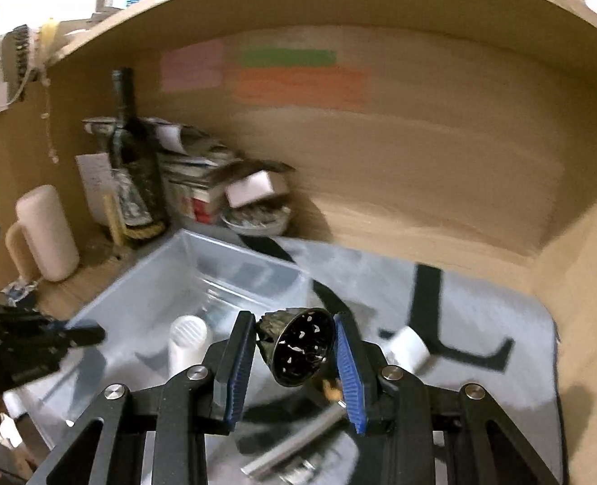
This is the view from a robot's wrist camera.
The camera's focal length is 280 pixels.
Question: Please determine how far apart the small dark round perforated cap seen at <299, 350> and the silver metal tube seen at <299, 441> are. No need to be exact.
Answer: 13 cm

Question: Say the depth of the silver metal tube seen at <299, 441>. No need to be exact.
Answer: 18 cm

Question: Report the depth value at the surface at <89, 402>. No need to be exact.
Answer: 18 cm

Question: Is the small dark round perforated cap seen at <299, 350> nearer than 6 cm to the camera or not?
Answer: no

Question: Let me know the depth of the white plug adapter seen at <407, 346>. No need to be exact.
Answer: 23 cm

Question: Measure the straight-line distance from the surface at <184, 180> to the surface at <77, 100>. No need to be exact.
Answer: 29 cm

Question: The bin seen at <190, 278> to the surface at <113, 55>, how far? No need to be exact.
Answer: 44 cm

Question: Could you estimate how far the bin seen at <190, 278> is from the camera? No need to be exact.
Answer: 33 cm

